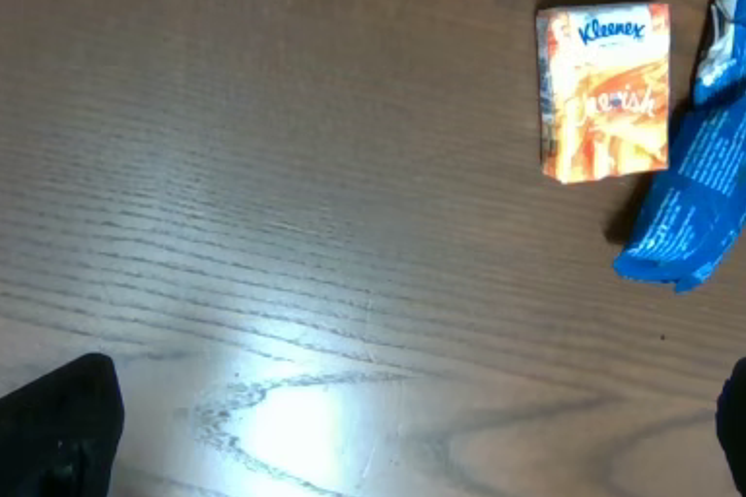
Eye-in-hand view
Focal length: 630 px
Distance between end-effector fingertips and the blue wrapper located at (731,90)?
Options: 250 mm | 2578 mm | 1184 mm | 544 mm
250 mm
Distance between end-effector fingertips and the orange tissue pack located at (603,90)?
Options: 798 mm | 398 mm | 99 mm | 199 mm
199 mm
